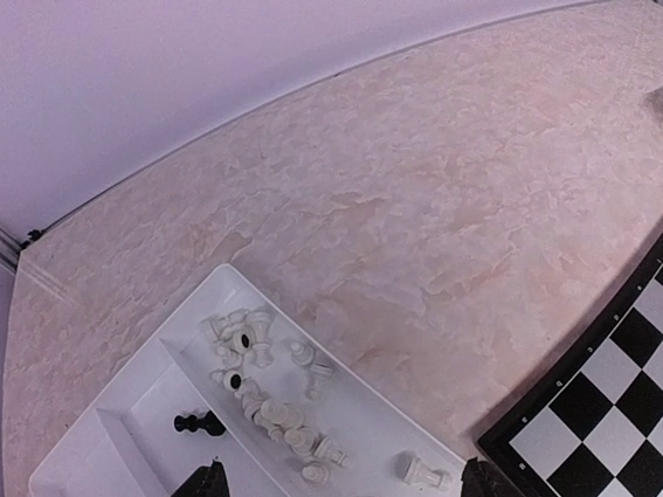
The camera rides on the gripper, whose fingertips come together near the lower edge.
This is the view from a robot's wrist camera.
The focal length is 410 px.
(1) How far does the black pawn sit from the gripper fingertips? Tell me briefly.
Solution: Something like 20.4 centimetres.
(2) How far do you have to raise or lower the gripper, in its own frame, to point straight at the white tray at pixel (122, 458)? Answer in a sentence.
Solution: Move the gripper 13.9 centimetres down.
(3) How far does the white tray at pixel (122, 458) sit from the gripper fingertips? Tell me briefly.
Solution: Something like 23.6 centimetres.
